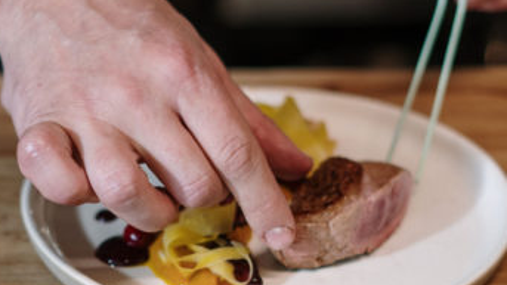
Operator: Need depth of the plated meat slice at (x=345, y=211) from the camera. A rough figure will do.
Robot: 83 cm.
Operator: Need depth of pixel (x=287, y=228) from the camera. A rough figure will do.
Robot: 82 cm.
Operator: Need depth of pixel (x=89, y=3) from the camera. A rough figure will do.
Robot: 82 cm.
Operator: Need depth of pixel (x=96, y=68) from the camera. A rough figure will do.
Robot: 80 cm.
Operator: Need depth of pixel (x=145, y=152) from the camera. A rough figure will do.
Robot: 80 cm.
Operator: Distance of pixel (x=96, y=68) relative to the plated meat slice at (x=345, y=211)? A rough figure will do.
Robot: 15 cm.
